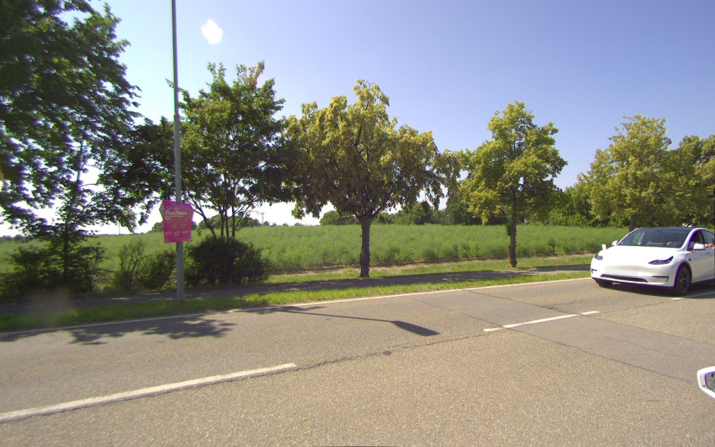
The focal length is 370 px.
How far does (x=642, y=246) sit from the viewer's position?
1015cm

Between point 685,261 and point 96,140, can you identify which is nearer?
point 685,261

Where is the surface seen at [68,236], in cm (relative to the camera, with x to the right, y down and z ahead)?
(-882, 31, 1108)

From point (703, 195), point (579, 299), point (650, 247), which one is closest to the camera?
point (579, 299)

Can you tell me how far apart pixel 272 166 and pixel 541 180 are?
41.9 ft

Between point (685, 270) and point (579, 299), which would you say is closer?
point (579, 299)

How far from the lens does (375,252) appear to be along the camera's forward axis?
24205 millimetres

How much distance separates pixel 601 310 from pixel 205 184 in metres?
12.6

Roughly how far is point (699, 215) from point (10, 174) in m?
38.3

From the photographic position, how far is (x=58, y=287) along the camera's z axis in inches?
407

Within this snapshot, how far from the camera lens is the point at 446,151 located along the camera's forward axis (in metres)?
15.1

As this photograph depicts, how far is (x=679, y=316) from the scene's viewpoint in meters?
6.35

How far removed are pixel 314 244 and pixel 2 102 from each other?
59.9 ft

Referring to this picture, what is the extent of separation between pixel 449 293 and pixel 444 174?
8.22m

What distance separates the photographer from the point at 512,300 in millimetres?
7482

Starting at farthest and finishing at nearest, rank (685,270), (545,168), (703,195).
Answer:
(703,195) → (545,168) → (685,270)

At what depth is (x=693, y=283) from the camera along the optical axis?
366 inches

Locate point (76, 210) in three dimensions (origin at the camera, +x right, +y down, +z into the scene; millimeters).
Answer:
(-8985, -479, 11612)

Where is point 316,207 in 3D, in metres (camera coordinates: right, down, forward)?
(-1.62, -0.66, 13.63)

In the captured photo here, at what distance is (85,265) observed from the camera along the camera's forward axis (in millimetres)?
10701

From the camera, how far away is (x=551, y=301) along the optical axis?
24.6 feet

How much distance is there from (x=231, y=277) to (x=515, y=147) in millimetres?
15062

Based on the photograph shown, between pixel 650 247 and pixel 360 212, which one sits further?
pixel 360 212
